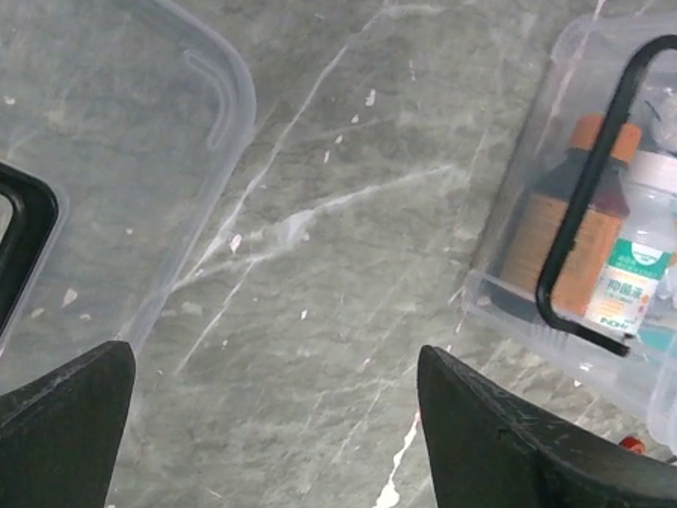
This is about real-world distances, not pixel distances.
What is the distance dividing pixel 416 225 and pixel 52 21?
0.564 feet

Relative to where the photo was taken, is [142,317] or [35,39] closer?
[35,39]

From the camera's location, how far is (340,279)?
0.270 m

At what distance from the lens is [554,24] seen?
286 millimetres

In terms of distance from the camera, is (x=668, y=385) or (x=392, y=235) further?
(x=392, y=235)

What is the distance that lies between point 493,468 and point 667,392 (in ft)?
0.467

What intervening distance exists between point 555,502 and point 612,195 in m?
0.236

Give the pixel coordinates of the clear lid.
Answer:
(118, 70)

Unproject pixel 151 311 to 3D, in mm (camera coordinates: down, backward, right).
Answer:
(23, -231, -75)

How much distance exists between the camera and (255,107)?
0.228 metres

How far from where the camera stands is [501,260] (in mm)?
306

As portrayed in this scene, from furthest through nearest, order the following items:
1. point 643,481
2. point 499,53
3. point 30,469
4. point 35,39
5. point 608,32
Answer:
1. point 608,32
2. point 499,53
3. point 35,39
4. point 30,469
5. point 643,481

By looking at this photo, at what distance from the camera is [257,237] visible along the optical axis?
0.802 ft

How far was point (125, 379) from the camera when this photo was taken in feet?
0.478

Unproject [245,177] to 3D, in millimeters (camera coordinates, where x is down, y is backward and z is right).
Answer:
(-30, -234, -37)

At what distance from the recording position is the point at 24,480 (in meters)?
0.089

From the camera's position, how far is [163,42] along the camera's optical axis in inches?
8.09

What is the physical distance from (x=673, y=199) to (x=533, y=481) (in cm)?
26.7
